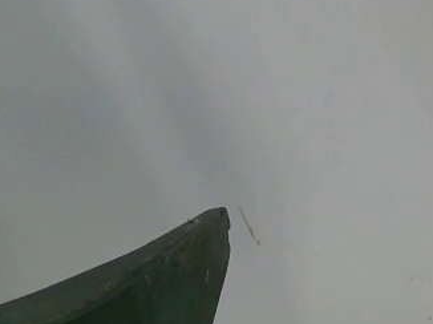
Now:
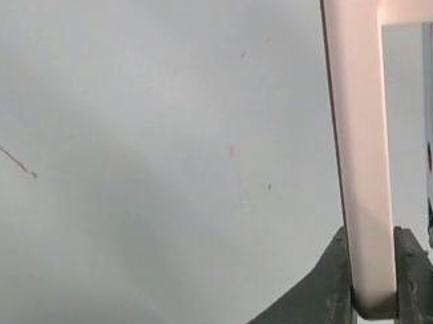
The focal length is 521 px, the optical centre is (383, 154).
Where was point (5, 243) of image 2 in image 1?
hidden
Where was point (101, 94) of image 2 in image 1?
[330, 201]
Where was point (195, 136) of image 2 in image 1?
[387, 260]
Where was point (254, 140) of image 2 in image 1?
[430, 280]
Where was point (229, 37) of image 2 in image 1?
out of view
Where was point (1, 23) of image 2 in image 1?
[279, 118]
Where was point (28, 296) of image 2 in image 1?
out of view
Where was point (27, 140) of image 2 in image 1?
[262, 215]
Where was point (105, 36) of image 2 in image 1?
[351, 156]
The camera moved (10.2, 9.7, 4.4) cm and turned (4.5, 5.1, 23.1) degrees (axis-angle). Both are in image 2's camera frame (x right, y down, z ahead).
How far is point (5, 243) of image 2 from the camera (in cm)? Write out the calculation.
In image 1: hidden, so can't triangulate
Depth: about 24.8 cm
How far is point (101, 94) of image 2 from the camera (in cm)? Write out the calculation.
In image 1: (330, 201)
Lens distortion: small
Without the rotation = (330, 201) rotated by (-4.5, -5.1, -23.1) degrees = (315, 269)
Shift in x = 315 - 101 = 214 px
Pixels from centre = 315 - 383 = -68 px
Depth = (focal length * move right - pixels from centre * move ahead) / shift = (521 * 10.2 - (-68) * 4.4) / 214 = (5314.2 - (-299.2)) / 214 = 5613.4 / 214 = 26.2 cm
